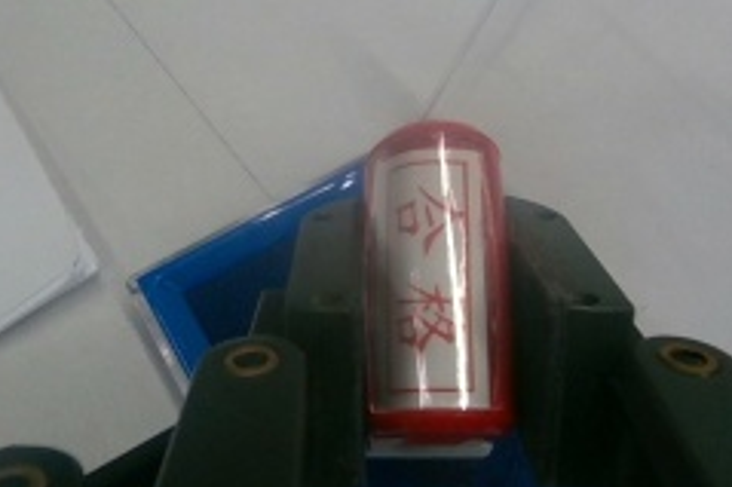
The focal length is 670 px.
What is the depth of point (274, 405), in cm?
6.4
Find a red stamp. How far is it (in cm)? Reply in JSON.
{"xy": [433, 289], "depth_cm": 8.8}
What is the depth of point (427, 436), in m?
0.085
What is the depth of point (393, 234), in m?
0.092
